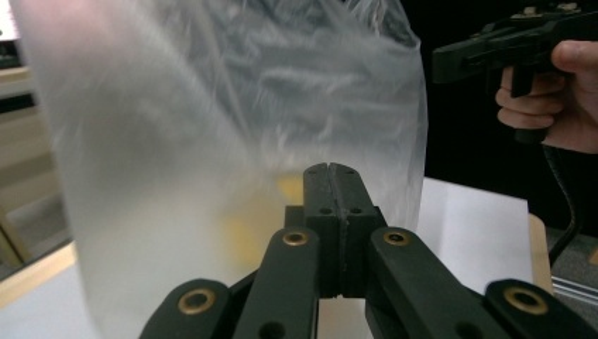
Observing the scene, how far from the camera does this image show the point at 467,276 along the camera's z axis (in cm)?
37.3

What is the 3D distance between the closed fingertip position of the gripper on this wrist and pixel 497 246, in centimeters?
41.4

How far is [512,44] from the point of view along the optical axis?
0.732 feet

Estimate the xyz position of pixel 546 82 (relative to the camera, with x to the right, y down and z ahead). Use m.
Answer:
(0.202, -0.071, 0.248)

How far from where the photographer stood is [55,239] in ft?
4.144

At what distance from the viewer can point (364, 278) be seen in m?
0.078

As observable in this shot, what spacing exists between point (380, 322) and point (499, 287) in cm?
2.5

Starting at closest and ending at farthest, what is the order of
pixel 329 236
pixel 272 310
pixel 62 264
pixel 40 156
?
1. pixel 272 310
2. pixel 329 236
3. pixel 62 264
4. pixel 40 156

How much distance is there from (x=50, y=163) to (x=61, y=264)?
1.075m

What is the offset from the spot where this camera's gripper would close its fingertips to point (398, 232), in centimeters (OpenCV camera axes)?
(1.5, 0.8, -3.9)

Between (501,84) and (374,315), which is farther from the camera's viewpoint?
(501,84)

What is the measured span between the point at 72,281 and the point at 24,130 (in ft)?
3.589

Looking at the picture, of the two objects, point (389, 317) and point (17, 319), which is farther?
point (17, 319)

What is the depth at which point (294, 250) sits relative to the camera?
0.066 m

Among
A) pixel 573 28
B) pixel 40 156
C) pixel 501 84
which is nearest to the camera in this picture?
pixel 573 28

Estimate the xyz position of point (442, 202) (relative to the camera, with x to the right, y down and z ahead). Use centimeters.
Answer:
(23.7, 5.4, 50.5)

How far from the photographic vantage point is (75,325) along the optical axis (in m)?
0.312

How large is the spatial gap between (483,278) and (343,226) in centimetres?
37.8

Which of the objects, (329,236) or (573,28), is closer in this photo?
(329,236)

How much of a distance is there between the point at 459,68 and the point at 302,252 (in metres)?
0.224

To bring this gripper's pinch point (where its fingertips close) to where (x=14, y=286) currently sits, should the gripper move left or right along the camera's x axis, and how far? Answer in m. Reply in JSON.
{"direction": "left", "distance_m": 0.342}

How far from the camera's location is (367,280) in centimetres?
7.6

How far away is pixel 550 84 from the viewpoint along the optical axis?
9.75 inches

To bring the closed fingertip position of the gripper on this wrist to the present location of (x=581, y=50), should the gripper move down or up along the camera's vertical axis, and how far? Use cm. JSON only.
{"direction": "up", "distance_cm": 9.2}

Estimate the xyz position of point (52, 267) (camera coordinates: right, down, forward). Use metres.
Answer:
(-0.307, 0.122, 0.378)

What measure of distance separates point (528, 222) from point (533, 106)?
0.936 ft

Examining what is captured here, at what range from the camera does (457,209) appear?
0.488 metres
